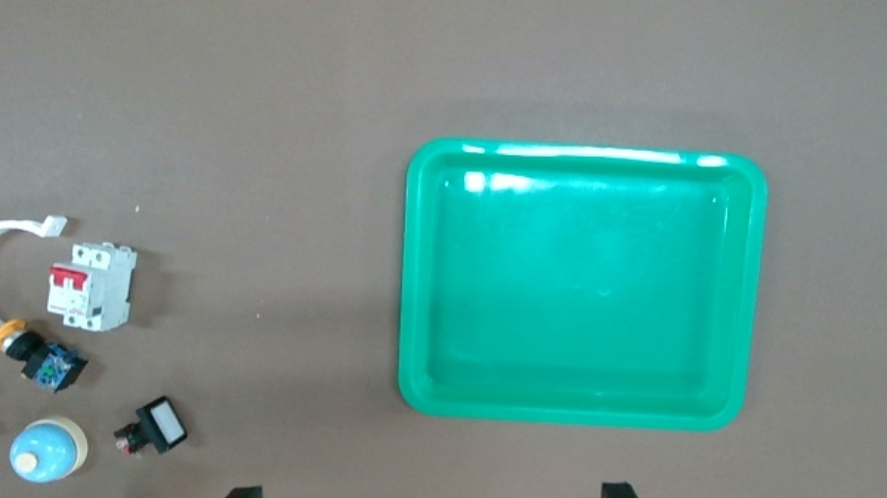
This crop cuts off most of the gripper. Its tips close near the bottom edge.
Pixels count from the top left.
Moving forward 80 cm along where it's aimed, does the hand stay short of the green tray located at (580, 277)? Yes or no?
Answer: no
How big a vertical shift, in the gripper's frame, aims the gripper at the green tray? Use a full sentence.
Answer: To bring the jaws onto the green tray vertically in the wrist view, the gripper should travel 2.2 cm up.
sideways move needed to align with the green tray? Use a full sentence.
Answer: The left-right offset of the green tray with respect to the end effector is 12.2 cm right.
